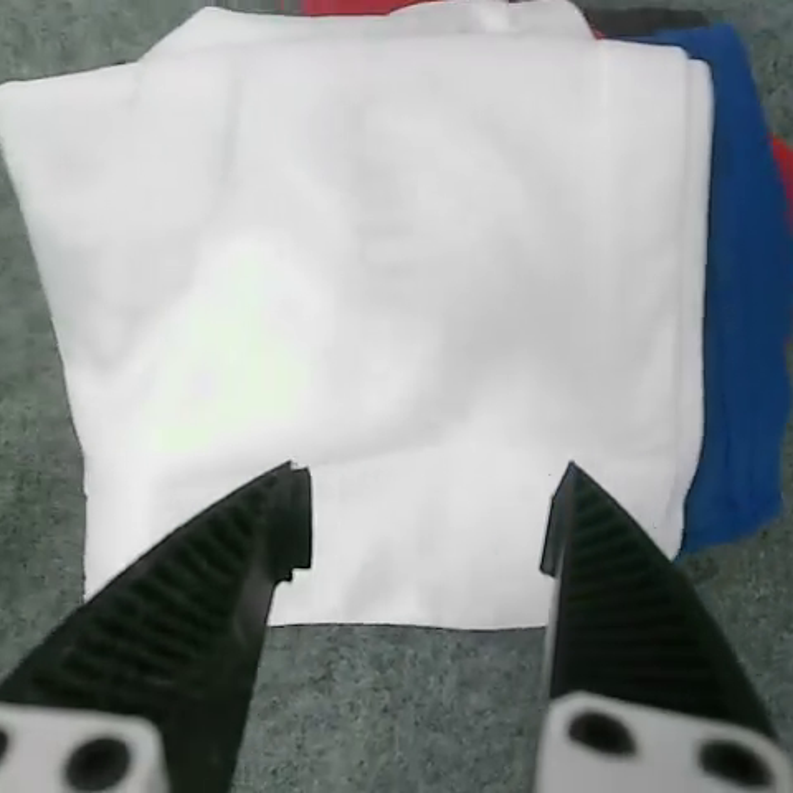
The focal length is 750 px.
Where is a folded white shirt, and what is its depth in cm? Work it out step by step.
Pixel: (379, 248)
Opposite edges: (52, 314), (702, 314)
Span in pixels = 702 - 52 = 650 px
Real span ≈ 16.9 cm
Distance from the camera = focal length · real span / span in pixels = 750 · 16.9 / 650 = 19.5 cm
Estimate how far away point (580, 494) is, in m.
0.122
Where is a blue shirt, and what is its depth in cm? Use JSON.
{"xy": [745, 329], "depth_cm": 19.0}
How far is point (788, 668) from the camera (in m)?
0.274
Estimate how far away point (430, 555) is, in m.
0.198
